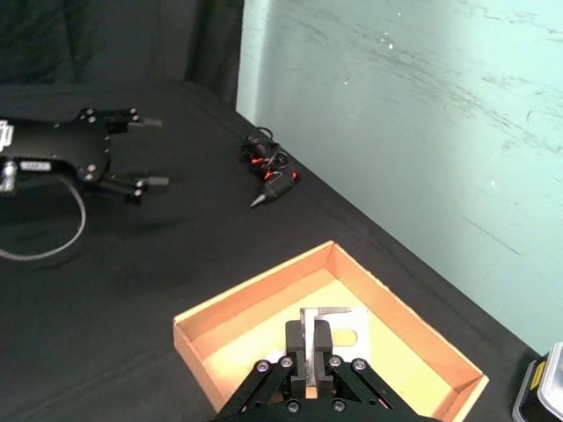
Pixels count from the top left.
(1) If you stretched a string from the spot at pixel [154, 141] straight to the spot at pixel [386, 223], how long would it be?
Solution: 22.2 inches or so.
(2) How far off is the spot at pixel [413, 129] from the spot at pixel [123, 236]?
Solution: Estimated: 23.7 inches.
(3) Tell me the distance between the spot at pixel [171, 111] and the spot at pixel [177, 151].
Solution: They're about 5.9 inches apart.
(4) What distance is the spot at pixel [386, 223] from the camera at?
Solution: It's roughly 33.4 inches from the lens.
